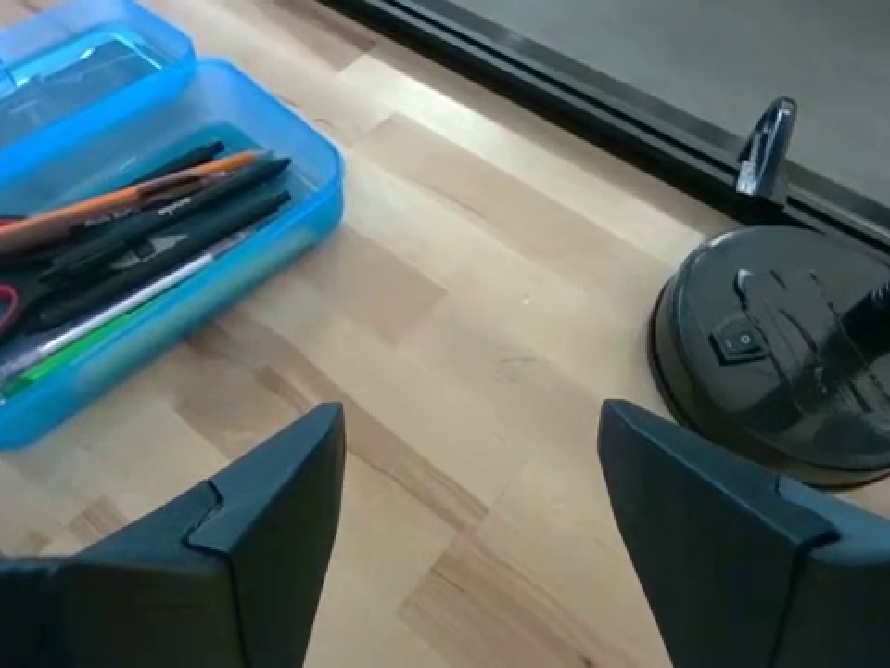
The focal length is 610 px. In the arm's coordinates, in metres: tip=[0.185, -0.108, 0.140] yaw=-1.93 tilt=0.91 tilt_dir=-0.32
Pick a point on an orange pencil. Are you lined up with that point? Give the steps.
Orange pencil: at (43, 229)
Going straight down, the gripper lands at: (473, 581)
Offset right in the image: about -0.204 m
Offset up in the image: about 0.154 m
Image right, in the arm's axes = (cos(yaw), sin(yaw)) = (cos(-1.93), sin(-1.93)) = (-0.352, -0.936)
Image up, in the arm's axes = (-sin(yaw), cos(yaw)) = (0.936, -0.352)
Move = offset right * image right + offset up * image up = -0.204 * (-0.352, -0.936) + 0.154 * (0.936, -0.352) = (0.216, 0.137) m
New position = tip + move = (0.185, -0.108) + (0.216, 0.137) = (0.401, 0.029) m
Distance to move = sqrt(0.216^2 + 0.137^2) = 0.256 m
Lined up (within 0.02 m)? 0.256 >= 0.02, so no
